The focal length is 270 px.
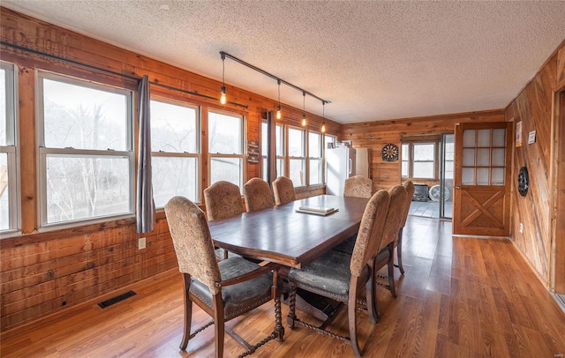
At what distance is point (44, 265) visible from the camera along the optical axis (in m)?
2.20

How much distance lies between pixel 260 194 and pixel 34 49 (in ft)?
7.74

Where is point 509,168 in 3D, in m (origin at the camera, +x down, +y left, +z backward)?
(-0.17, -3.76, -4.45)

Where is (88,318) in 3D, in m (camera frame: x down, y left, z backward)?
(1.16, 1.61, -2.24)

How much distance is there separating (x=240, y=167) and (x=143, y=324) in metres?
2.44

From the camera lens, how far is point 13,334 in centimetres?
202

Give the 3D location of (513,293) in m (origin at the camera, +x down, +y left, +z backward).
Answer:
(1.12, -2.26, -2.64)

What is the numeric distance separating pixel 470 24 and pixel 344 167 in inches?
165

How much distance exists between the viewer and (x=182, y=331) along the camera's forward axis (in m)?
2.06

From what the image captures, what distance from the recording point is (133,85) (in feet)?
9.02

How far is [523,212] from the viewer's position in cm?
378

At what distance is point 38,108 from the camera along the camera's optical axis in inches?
85.3

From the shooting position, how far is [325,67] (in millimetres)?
3145

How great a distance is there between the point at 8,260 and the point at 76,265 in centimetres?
45

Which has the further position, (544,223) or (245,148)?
(245,148)

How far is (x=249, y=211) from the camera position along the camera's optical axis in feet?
9.74

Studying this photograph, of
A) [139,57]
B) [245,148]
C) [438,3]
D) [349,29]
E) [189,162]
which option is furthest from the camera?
[245,148]

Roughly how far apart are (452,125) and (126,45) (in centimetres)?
619

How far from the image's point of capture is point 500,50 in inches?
103

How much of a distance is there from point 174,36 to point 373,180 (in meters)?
5.96

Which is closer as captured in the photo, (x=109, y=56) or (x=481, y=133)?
(x=109, y=56)

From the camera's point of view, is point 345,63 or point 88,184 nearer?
point 88,184

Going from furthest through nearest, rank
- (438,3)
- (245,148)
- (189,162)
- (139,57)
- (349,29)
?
(245,148), (189,162), (139,57), (349,29), (438,3)
